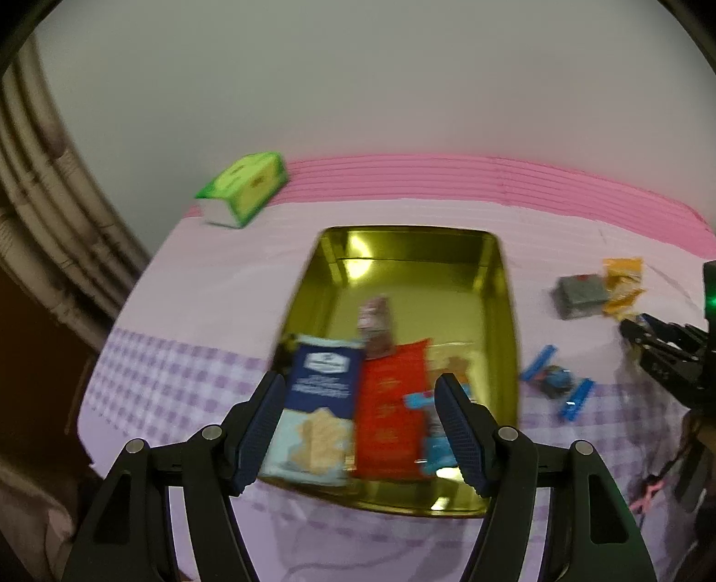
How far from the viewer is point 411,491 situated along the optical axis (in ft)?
0.54

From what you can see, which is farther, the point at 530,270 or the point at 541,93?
the point at 541,93

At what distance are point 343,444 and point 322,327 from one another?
0.12 m

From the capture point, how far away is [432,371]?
204 mm

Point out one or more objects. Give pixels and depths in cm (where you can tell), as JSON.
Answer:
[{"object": "green tissue box", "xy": [243, 189], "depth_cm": 37.8}, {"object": "curtain", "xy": [46, 221]}, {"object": "red pack", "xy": [392, 405], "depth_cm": 19.0}, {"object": "blue cracker pack", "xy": [321, 382], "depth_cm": 20.1}, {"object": "gold tin", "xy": [403, 276], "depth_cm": 29.2}]

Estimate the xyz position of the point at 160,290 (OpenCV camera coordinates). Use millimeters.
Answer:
(-301, -4, 354)

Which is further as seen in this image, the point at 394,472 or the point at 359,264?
the point at 359,264

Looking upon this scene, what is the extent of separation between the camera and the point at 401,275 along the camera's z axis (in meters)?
0.29

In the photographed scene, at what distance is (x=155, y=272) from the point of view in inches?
15.14

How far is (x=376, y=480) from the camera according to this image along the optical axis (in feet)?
0.56

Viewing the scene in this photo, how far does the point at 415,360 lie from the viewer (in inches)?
8.20

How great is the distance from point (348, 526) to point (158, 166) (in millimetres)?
813

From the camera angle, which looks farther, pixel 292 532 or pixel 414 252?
pixel 414 252

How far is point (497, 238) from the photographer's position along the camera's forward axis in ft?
0.78

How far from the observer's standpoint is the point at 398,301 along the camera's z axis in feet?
0.90

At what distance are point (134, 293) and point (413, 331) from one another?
444 mm

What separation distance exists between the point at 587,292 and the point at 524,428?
0.482 feet

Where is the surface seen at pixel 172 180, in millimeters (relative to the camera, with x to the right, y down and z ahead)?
(-482, -293, 580)
